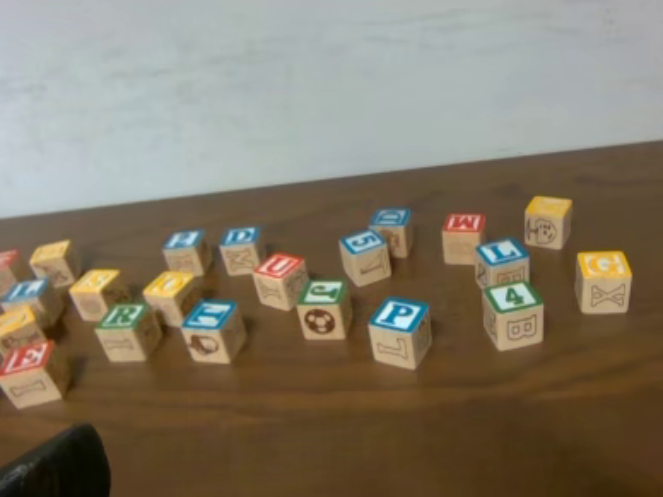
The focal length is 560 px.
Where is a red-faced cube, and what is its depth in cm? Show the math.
Pixel: (282, 270)
Opposite edges: (266, 305), (291, 256)
Size in the image = sqrt((291 - 266)^2 + (305 - 256)^2) = 55 px
Physical size: about 4.2 cm
Distance from the camera = focal length * physical size / size in the image = 560 * 4.2 / 55 = 42.8 cm
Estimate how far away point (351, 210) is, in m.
0.55
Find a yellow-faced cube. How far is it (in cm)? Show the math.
Pixel: (605, 277)
Opposite edges: (603, 251), (603, 313)
Size in the image = 313 - 251 = 62 px
Physical size: about 4.1 cm
Distance from the camera = focal length * physical size / size in the image = 560 * 4.1 / 62 = 37.0 cm
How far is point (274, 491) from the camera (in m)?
0.29
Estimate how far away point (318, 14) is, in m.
0.54
